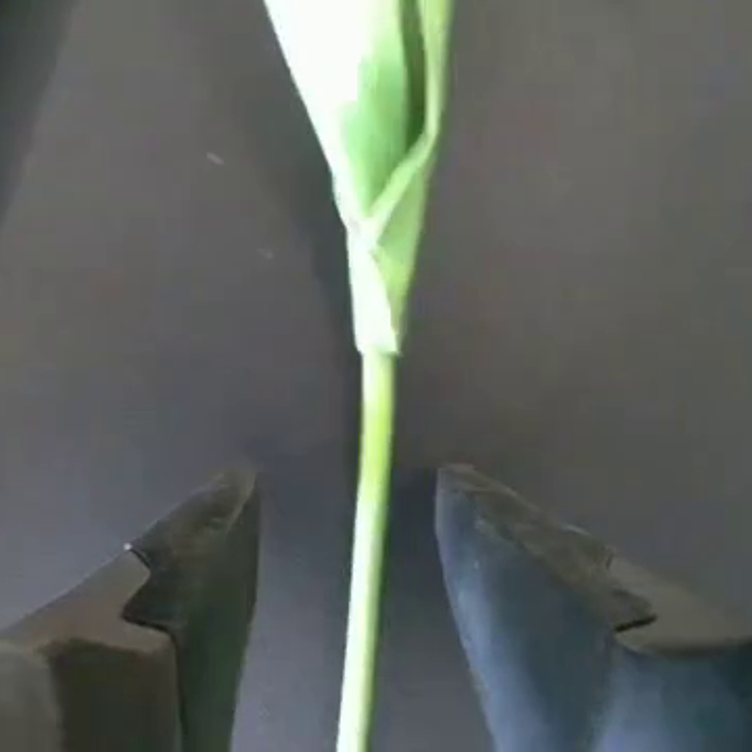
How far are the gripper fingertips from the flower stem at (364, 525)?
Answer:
About 0.4 centimetres from the flower stem at (364, 525).
